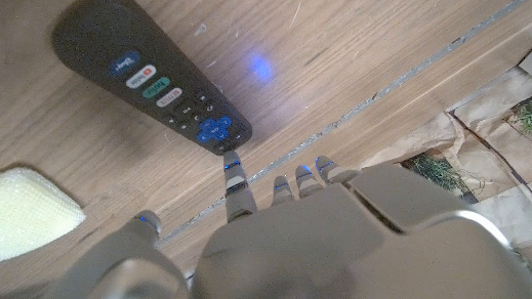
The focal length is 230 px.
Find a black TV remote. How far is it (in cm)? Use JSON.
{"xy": [111, 43], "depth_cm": 10.3}
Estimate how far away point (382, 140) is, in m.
0.466
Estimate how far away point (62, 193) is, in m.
0.173
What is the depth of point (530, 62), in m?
0.458
